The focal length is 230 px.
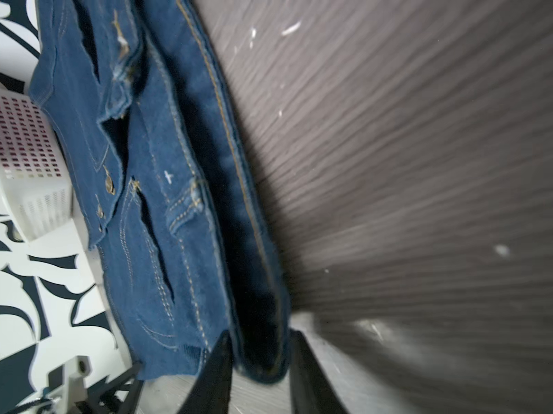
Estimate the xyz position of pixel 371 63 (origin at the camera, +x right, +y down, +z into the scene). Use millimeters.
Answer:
(24, -35, 62)

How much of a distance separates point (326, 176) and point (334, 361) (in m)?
0.070

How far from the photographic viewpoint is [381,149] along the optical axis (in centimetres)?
6.5

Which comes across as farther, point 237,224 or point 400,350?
point 237,224

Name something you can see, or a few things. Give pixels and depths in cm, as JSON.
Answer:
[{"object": "white perforated basket", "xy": [25, 143], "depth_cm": 41.6}, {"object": "unflattened waistband", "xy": [254, 251], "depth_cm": 9.9}]

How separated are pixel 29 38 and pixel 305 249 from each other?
2.056 ft

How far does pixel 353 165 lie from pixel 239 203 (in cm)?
4.8

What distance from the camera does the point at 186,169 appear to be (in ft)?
0.326

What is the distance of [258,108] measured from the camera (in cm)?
8.8

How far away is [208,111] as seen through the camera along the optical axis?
0.094 m

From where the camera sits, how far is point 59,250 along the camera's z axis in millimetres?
661

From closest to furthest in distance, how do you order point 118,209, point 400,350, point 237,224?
1. point 400,350
2. point 237,224
3. point 118,209

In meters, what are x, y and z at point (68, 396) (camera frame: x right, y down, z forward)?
(-0.315, 0.269, 0.330)

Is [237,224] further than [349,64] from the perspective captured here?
Yes

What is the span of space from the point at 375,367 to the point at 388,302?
26 mm

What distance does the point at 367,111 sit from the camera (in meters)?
0.065

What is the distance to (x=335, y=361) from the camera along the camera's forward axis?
94mm

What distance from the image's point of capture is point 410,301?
6.9cm
